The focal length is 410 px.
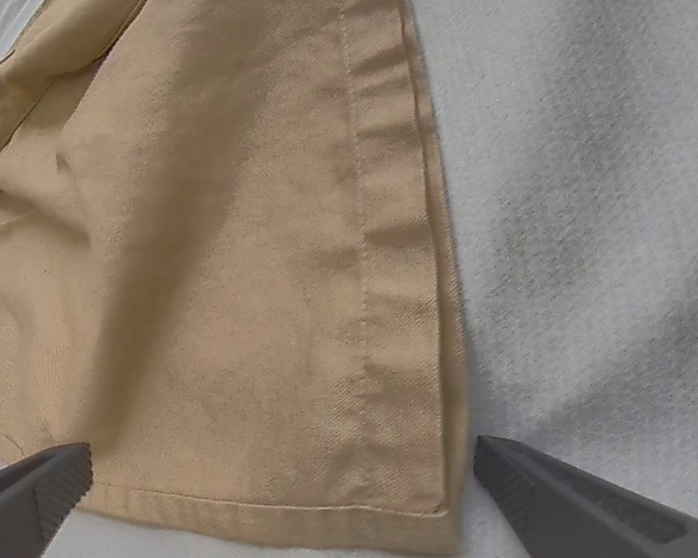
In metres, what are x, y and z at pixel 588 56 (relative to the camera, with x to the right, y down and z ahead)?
(0.061, -0.053, 0.088)

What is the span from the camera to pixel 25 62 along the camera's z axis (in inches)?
7.34

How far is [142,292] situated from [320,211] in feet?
0.236

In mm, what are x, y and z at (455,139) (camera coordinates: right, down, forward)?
(28, -35, 103)

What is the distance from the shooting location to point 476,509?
0.088 metres

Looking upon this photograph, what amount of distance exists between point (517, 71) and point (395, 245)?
0.182 ft

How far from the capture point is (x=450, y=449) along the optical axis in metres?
0.092

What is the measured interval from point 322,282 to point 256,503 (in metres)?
0.069

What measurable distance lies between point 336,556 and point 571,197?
0.347 feet

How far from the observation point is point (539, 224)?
0.091 meters

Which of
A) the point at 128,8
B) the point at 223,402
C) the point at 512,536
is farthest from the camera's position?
the point at 128,8

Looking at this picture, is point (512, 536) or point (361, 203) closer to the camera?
point (512, 536)

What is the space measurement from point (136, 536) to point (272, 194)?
143mm

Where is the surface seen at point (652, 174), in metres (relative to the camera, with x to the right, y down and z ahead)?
(0.067, -0.021, 0.080)

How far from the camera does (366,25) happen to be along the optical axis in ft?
0.391

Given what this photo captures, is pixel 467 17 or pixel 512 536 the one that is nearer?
pixel 512 536

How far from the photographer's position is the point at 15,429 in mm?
191

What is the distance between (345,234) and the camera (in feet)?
0.378

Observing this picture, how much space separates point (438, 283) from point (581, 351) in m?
0.036

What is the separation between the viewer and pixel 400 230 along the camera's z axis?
0.351ft

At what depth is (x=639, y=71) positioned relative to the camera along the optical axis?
82mm

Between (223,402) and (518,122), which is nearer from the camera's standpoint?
(518,122)

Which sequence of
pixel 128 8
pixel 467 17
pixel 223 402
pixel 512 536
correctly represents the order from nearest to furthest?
pixel 512 536 < pixel 467 17 < pixel 223 402 < pixel 128 8
